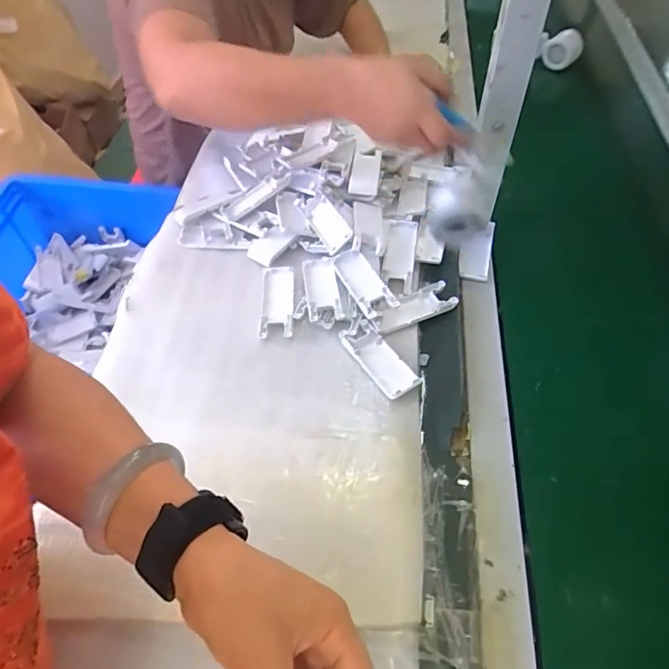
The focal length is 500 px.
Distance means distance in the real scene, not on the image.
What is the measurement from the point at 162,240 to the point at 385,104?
1.137 feet

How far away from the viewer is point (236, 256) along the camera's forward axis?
0.655 meters

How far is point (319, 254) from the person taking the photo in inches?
24.96

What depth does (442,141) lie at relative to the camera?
543mm

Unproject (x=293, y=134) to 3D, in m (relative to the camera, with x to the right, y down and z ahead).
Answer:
(-0.062, -0.304, 0.754)

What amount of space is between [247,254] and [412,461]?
346mm

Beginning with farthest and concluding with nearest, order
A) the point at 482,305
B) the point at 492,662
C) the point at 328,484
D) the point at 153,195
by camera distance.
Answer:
1. the point at 153,195
2. the point at 482,305
3. the point at 328,484
4. the point at 492,662

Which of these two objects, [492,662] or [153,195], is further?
[153,195]

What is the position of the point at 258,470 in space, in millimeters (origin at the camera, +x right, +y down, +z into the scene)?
(-72, 129, 471)

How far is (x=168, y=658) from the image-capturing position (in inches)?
14.95

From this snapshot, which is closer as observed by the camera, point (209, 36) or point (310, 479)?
point (310, 479)

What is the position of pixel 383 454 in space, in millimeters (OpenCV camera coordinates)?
(47, 115, 477)

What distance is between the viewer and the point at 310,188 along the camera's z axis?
664 mm

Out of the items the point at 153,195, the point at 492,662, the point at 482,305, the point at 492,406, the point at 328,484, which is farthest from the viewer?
the point at 153,195

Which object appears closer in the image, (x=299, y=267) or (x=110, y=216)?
(x=299, y=267)

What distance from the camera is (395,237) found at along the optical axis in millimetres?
648

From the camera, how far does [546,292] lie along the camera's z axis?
63.8cm

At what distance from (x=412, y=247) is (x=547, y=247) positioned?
159mm

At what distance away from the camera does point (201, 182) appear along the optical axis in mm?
742

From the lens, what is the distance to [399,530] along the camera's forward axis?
436mm

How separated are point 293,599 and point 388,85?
45.3 cm

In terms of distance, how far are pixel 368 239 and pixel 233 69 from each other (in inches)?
9.44

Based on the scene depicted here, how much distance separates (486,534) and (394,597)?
0.101 meters
